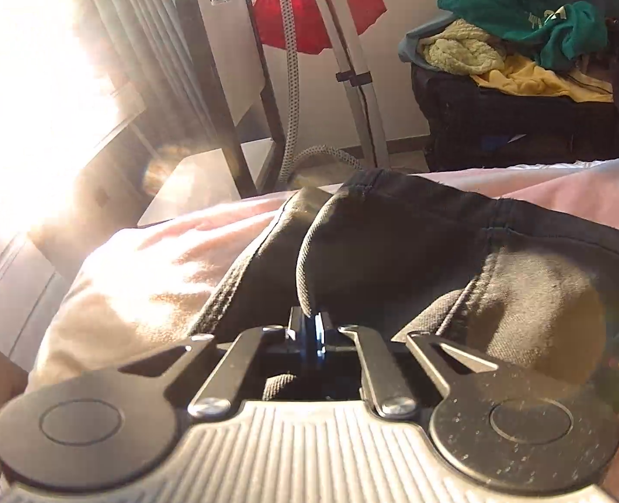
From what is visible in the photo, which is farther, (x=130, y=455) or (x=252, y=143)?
(x=252, y=143)

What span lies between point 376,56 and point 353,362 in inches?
53.19

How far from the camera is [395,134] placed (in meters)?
1.352

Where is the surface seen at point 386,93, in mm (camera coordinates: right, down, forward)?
(327, -664, 1227)

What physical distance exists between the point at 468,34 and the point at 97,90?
1.493m

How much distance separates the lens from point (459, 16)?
0.783 metres

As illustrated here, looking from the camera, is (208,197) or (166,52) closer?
(208,197)

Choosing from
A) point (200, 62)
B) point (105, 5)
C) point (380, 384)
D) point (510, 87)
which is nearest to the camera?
point (380, 384)

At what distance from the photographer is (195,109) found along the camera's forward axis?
53.33 inches

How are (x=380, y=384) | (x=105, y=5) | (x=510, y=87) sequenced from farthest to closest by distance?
(x=105, y=5), (x=510, y=87), (x=380, y=384)

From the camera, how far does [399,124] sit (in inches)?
51.56

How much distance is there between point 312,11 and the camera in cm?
71.8

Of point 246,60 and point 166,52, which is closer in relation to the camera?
point 246,60

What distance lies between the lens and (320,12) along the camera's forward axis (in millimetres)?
726

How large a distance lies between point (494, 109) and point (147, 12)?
1.421 meters

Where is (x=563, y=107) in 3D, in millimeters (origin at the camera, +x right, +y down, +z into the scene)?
(654, -359, 577)

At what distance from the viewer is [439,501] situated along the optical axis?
3.6cm

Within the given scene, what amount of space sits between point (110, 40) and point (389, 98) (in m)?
1.319

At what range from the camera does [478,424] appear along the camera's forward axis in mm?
47

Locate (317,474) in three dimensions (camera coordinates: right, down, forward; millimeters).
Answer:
(1, 35, 42)

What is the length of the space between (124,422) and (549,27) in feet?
3.814

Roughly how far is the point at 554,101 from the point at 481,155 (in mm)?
272

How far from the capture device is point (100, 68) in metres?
1.057
